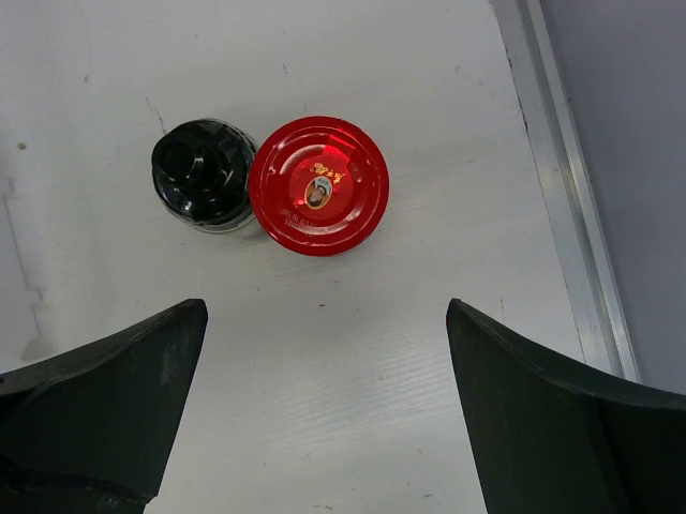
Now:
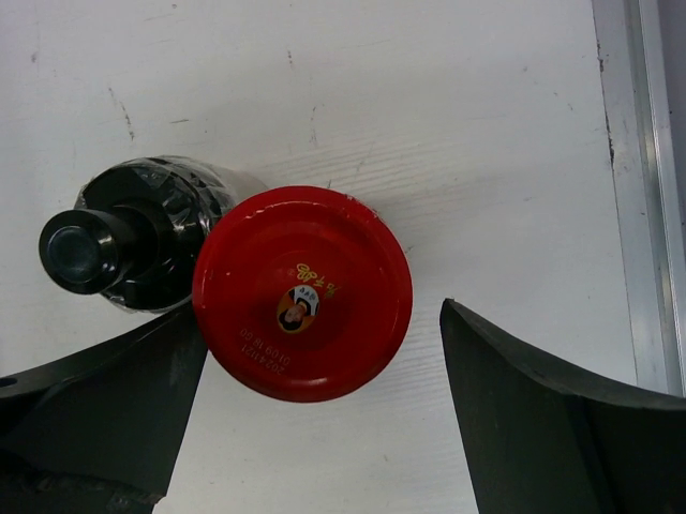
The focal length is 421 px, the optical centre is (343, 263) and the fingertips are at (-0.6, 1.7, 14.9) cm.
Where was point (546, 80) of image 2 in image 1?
[473, 75]
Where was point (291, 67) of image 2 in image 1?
[286, 75]
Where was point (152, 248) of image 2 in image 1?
[215, 171]
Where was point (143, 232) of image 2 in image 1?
[210, 158]
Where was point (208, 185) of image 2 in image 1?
[246, 135]
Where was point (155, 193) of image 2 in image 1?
[214, 137]
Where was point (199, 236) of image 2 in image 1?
[244, 165]
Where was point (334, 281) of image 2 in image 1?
[339, 171]
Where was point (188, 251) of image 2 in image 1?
[237, 174]
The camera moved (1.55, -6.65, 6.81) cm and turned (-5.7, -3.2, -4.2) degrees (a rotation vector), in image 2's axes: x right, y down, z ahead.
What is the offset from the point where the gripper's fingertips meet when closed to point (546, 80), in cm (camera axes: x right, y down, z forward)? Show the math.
Same point in image 1: (473, 75)
Lens distortion: small
With the camera's turn undone = (473, 75) rotated by (5.7, 3.2, 4.2) degrees = (523, 30)
Parallax in y = 30 - 80 = -50 px
Pixels from centre = 30 - 263 = -233 px
Depth = (focal length × move down - pixels from centre × move ahead) / parallax = (421 × (-6.65) - (-233) × 6.81) / (-50) = (-2799.65 - (-1586.73)) / (-50) = -1212.92 / (-50) = 24.3 cm
Right of the camera ≈ 11.8 cm
Down from the camera ≈ -10.6 cm
Offset = (right, down, depth) - fingertips = (11.8, -10.6, 24.3) - (-0.6, 1.7, 14.9) = (12.4, -12.3, 9.4) cm
Between the fingers? no
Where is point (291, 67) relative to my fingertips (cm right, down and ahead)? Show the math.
Same point in image 1: (286, 75)
Lens distortion: small
With the camera's turn undone = (286, 75) rotated by (5.7, 3.2, 4.2) degrees = (324, 20)
Parallax in y = 20 - 67 = -47 px
Pixels from centre = 20 - 263 = -243 px
Depth = (focal length × move down - pixels from centre × move ahead) / parallax = (421 × (-6.65) - (-243) × 6.81) / (-47) = (-2799.65 - (-1654.83)) / (-47) = -1144.82 / (-47) = 24.4 cm
Right of the camera = (x - centre x) × depth / focal length = (291 - 343) × 24.4 / 421 = -3.0 cm
Down from the camera = (y - centre y) × depth / focal length = (67 - 263) × 24.4 / 421 = -11.4 cm
Offset = (right, down, depth) - fingertips = (-3.0, -11.4, 24.4) - (-0.6, 1.7, 14.9) = (-2.4, -13.1, 9.5) cm
Between the fingers? no
